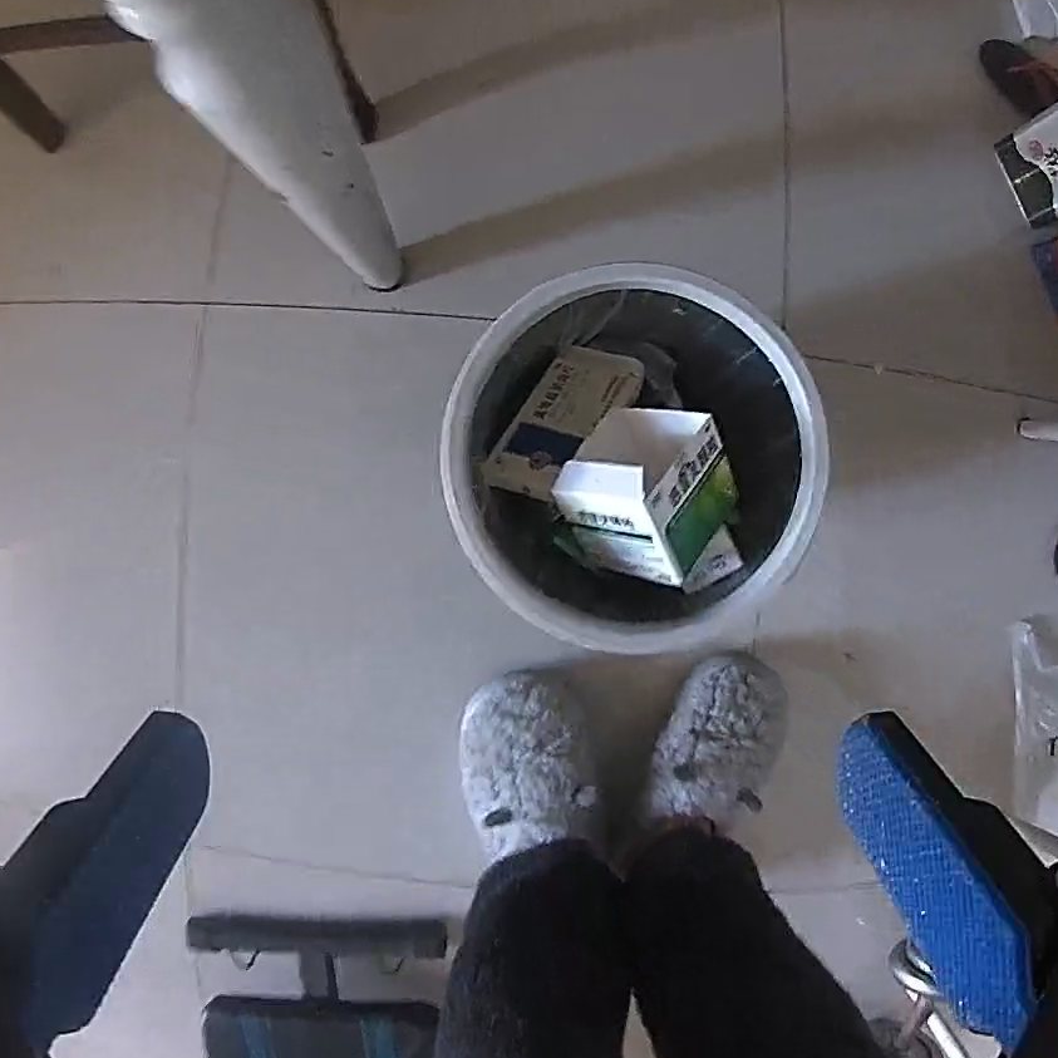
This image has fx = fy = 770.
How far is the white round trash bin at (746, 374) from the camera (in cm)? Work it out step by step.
True size: about 25.0 cm
Opposite edges: (479, 342), (789, 574)
Apparent size = sqrt((789 - 479)^2 + (574 - 342)^2) = 387 px
Depth = focal length * true size / apparent size = 770 * 25.0 / 387 = 49.7 cm
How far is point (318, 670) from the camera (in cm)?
73.7
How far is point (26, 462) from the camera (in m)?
0.723
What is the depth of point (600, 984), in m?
0.468
